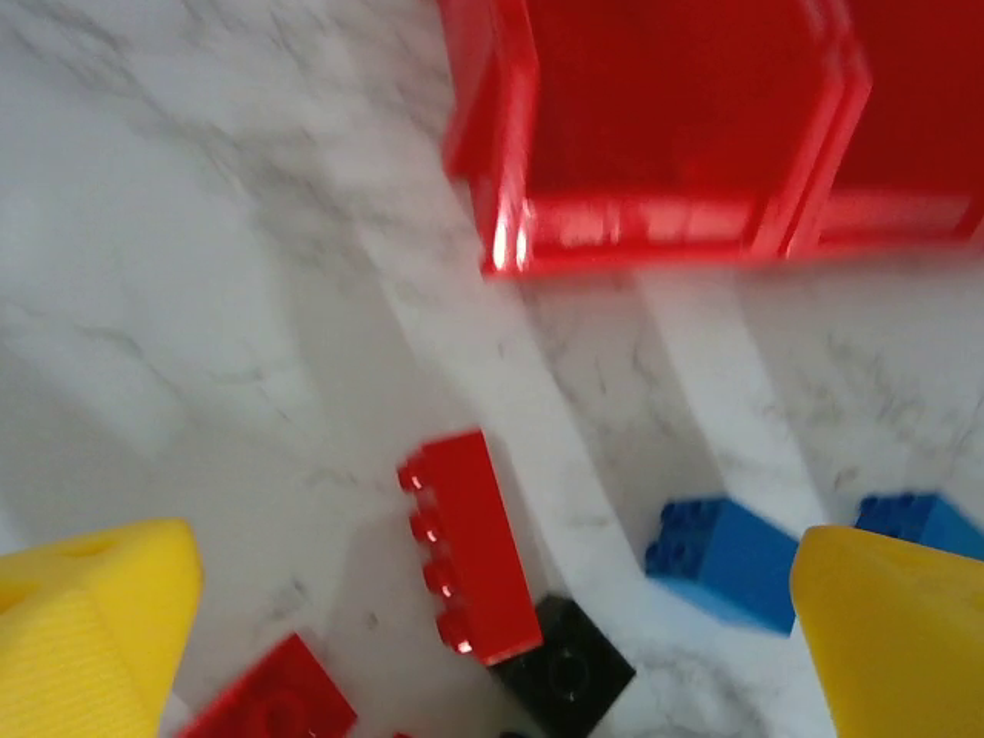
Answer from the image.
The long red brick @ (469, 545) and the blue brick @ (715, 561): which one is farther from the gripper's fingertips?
the blue brick
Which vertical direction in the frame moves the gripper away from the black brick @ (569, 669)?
up
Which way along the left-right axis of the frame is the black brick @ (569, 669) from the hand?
right
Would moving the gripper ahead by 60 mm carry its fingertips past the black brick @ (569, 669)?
yes
